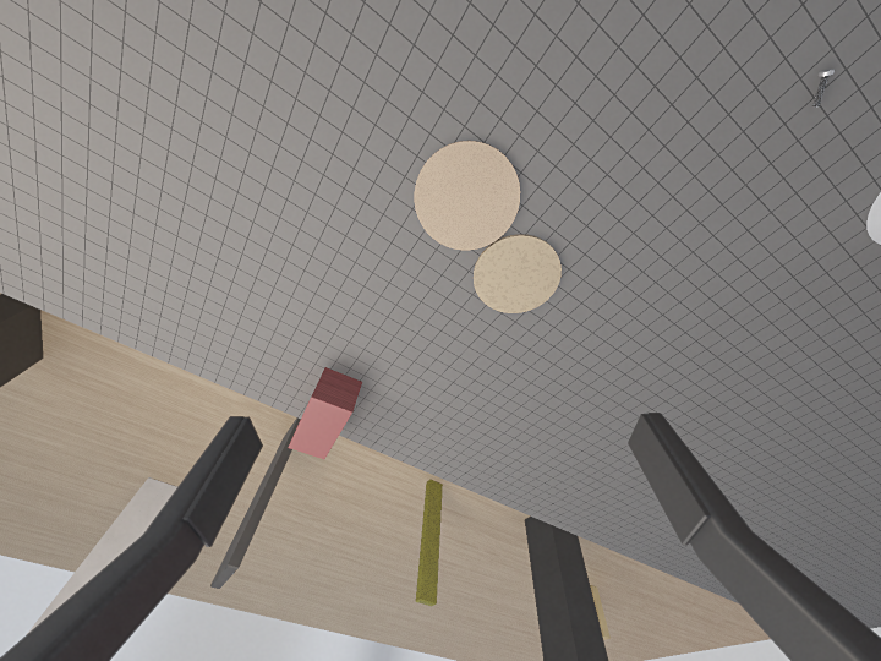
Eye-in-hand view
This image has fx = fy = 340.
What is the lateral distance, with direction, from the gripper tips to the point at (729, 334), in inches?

12.3 inches right

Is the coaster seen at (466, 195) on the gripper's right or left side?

Right

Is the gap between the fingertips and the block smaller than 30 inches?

Yep

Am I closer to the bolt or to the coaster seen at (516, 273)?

The coaster

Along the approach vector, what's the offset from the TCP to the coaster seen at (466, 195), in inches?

9.8 inches

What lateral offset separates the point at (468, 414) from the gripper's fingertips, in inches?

1.4 inches right

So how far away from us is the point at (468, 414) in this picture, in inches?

18.6 inches

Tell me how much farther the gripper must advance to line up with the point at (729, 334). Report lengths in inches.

9.6 inches

